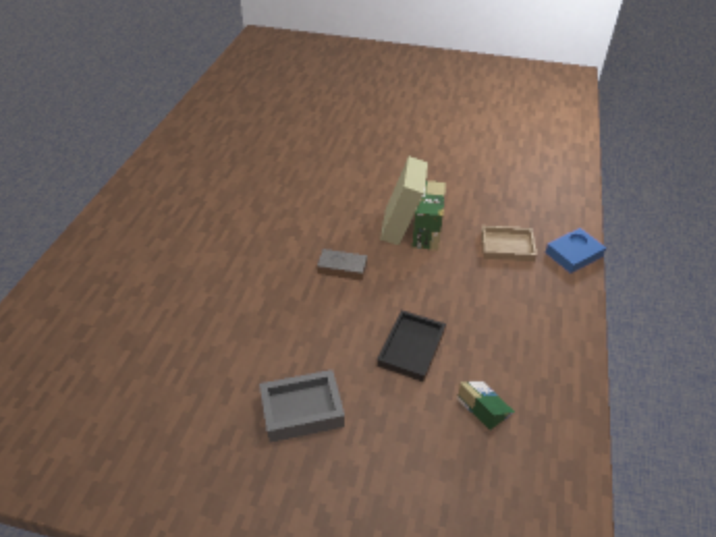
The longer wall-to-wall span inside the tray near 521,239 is 7.2 cm.
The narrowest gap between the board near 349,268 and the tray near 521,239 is 18.1 cm.
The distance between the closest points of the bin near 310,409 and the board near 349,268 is 18.6 cm.
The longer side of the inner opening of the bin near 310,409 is 7.5 cm.
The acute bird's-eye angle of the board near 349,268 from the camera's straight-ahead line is 79°.
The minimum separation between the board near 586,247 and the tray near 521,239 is 1.8 cm.
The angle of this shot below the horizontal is 45°.
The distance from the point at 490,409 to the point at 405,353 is 14.2 cm.
